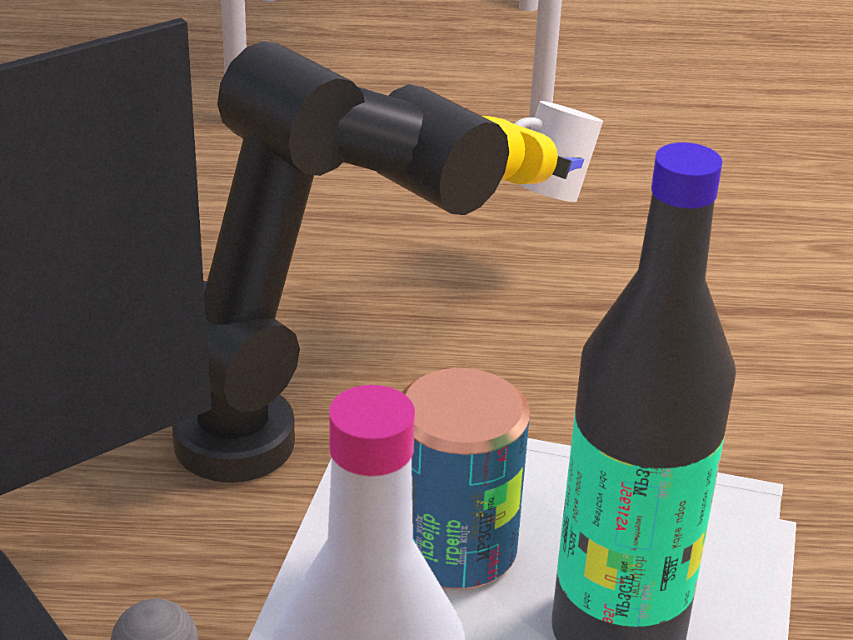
(1) distance from the bottle @ (648, 427) to the can @ (467, 473)?
A. 6.9 cm
B. 13.1 cm
Solution: B. 13.1 cm
(2) Quick one: the point at (247, 359) nearer the lens than the bottle @ (648, 427)?
A. Yes
B. No
Solution: B. No
(3) Please tell me the depth of the can @ (467, 473) as seen from the camera.
A. 149.3 cm
B. 83.0 cm
Solution: B. 83.0 cm
(4) How far does the camera sit from the point at (119, 267)?
A. 299.2 cm
B. 486.0 cm
C. 184.2 cm
D. 113.4 cm
Solution: D. 113.4 cm
(5) Tell me the distance from the camera to the point at (175, 325).
A. 119.5 cm
B. 552.8 cm
C. 257.0 cm
D. 1189.0 cm
Solution: A. 119.5 cm
(6) How far from the camera would you say the point at (72, 379) is?
A. 199.7 cm
B. 115.8 cm
C. 38.9 cm
D. 67.1 cm
Solution: B. 115.8 cm
(7) For this image, determine the depth of the point at (129, 272).
A. 439.0 cm
B. 114.2 cm
C. 223.9 cm
D. 58.2 cm
Solution: B. 114.2 cm
